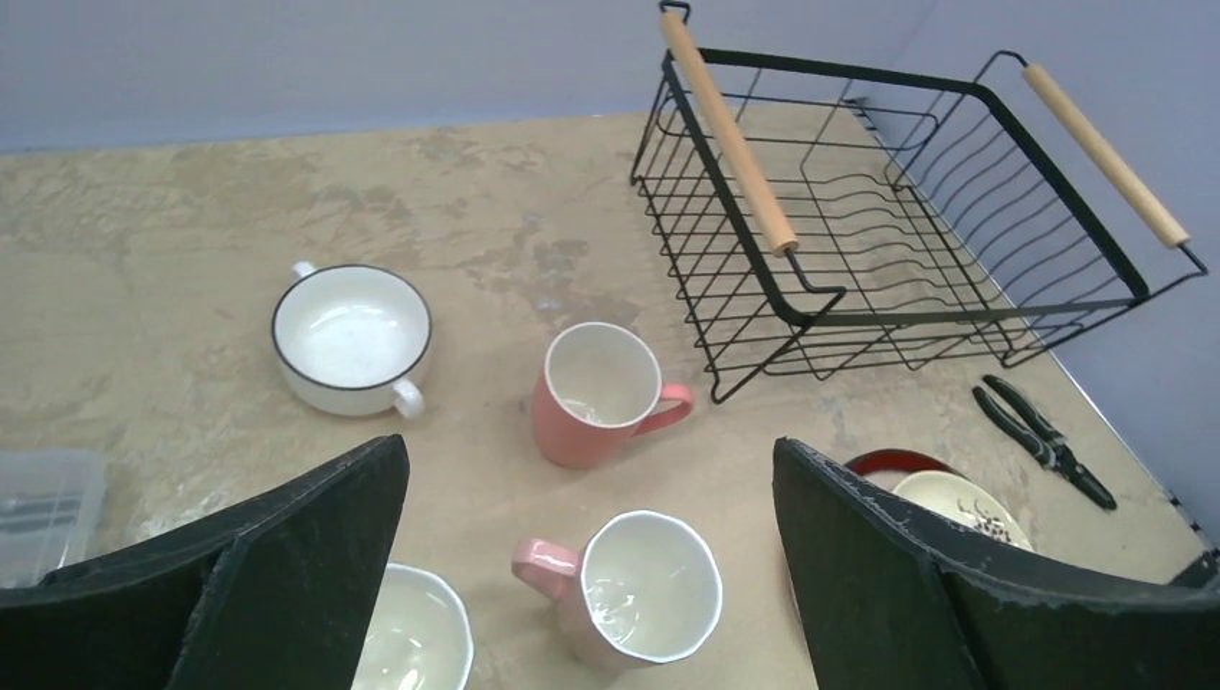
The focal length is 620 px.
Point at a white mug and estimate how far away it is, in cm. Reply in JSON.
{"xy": [353, 316], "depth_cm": 47.9}
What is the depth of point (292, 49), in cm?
53.4
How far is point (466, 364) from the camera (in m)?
0.512
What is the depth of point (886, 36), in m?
0.847
